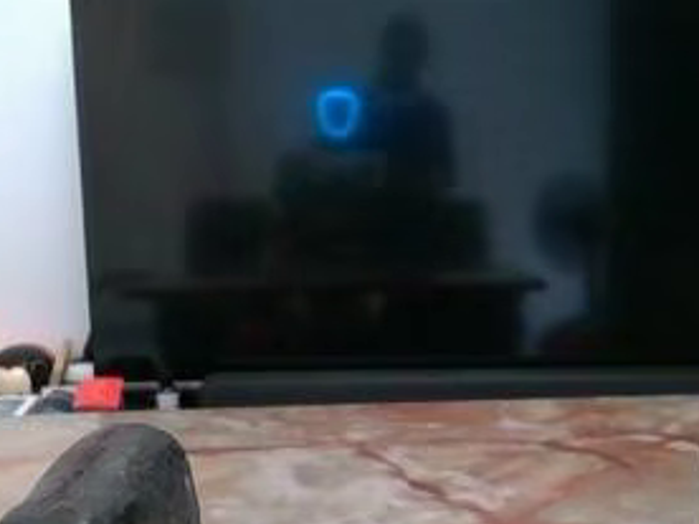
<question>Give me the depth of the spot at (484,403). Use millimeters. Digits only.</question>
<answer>876</answer>
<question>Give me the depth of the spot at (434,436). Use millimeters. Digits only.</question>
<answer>775</answer>
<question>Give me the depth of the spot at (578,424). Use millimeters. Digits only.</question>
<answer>798</answer>
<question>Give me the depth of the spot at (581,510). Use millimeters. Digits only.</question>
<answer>591</answer>
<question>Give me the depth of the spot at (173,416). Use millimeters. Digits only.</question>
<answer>871</answer>
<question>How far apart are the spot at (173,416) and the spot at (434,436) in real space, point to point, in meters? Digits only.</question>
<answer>0.236</answer>
